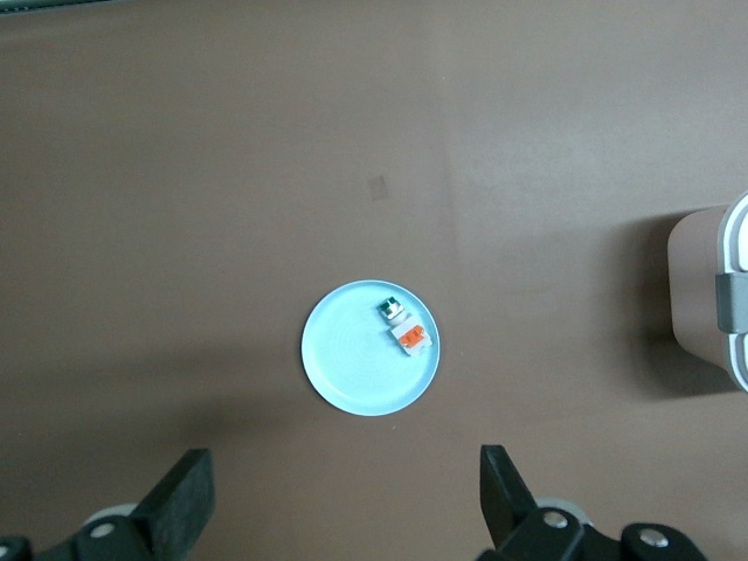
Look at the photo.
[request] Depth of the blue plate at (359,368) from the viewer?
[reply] Approximately 619 mm
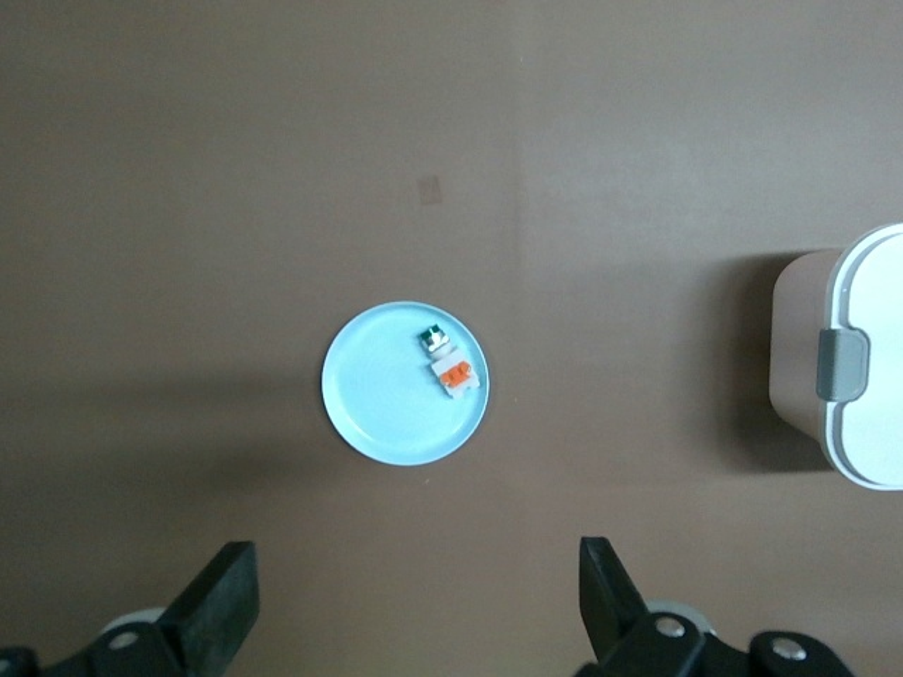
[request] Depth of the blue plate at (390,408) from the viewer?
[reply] Approximately 620 mm
